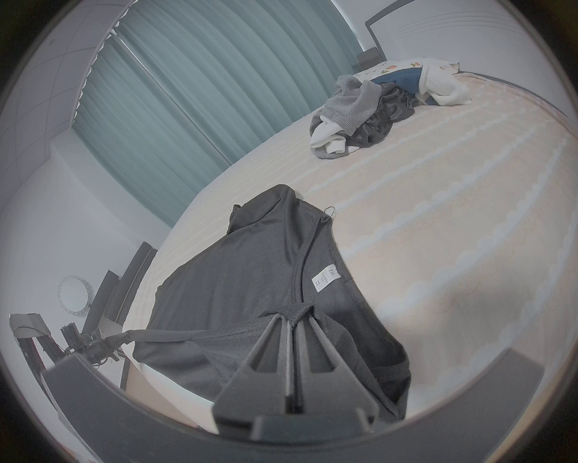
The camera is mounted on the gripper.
Please tell me the depth of the surface at (x=355, y=142) as seen from the camera.
[A] 56.3 cm [B] 28.3 cm
B
I'd like the distance from the camera to the surface at (x=191, y=227).
[A] 110.2 cm [B] 177.9 cm [C] 68.3 cm
C
Which one is closer to the lens, the surface at (x=392, y=310) or the surface at (x=287, y=97), in this image?
[A] the surface at (x=287, y=97) [B] the surface at (x=392, y=310)
B
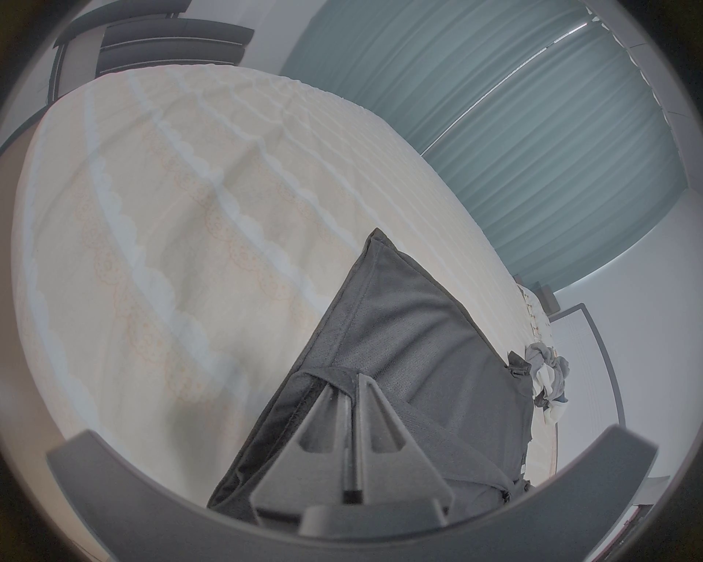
Please tell me the depth of the surface at (x=374, y=265) as seen from the camera.
[A] 18.6 cm [B] 31.5 cm
A
I'd like the distance from the camera to the surface at (x=426, y=214).
[A] 39.2 cm [B] 82.5 cm
A
Which one is closer to the lens, the surface at (x=242, y=235) or the surface at (x=282, y=389), in this image?
[A] the surface at (x=242, y=235) [B] the surface at (x=282, y=389)
B
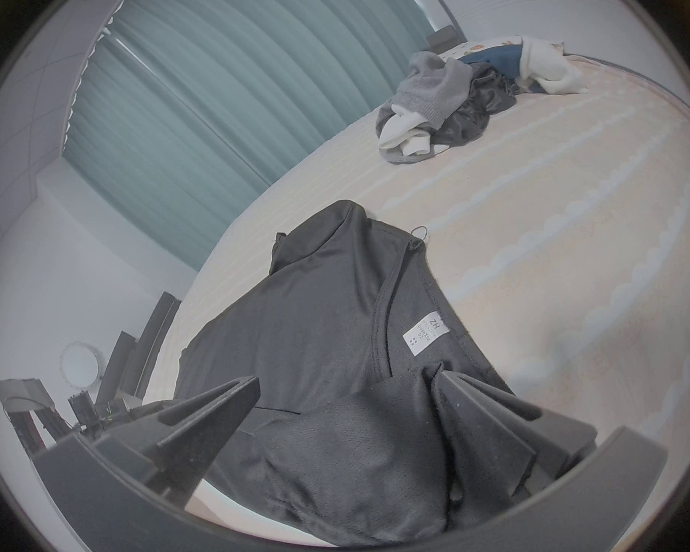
Please tell me the depth of the surface at (x=482, y=213) as seen from the camera.
[A] 9.1 cm [B] 27.8 cm [C] 5.2 cm [D] 15.9 cm
D
I'd like the distance from the camera to the surface at (x=190, y=275).
[A] 205.2 cm [B] 314.4 cm
A
Which one is closer to the lens, the surface at (x=384, y=220) or the surface at (x=314, y=241), in this image?
[A] the surface at (x=314, y=241) [B] the surface at (x=384, y=220)
B
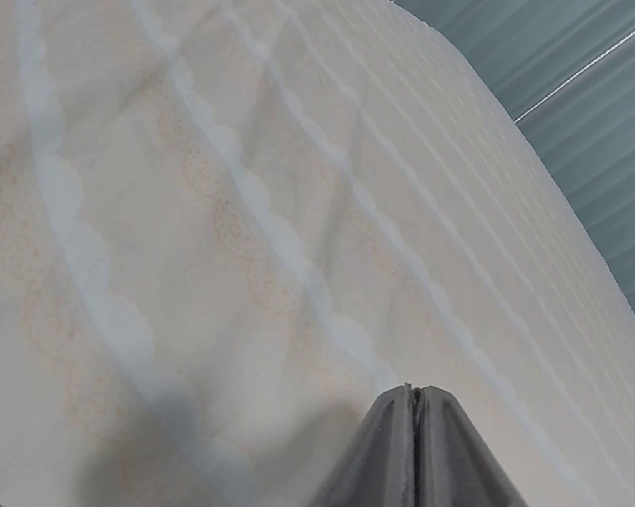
Please tell me the depth of the surface at (x=171, y=227) as seen from the camera.
[A] 13.2 cm [B] 21.9 cm [C] 7.9 cm
A
I'd like the distance from the camera to the surface at (x=557, y=487).
[A] 17.1 cm [B] 66.4 cm [C] 33.7 cm [D] 8.7 cm
A
Which one is closer to the lens, the surface at (x=498, y=311) or the surface at (x=592, y=170), in this image?
[A] the surface at (x=592, y=170) [B] the surface at (x=498, y=311)
B
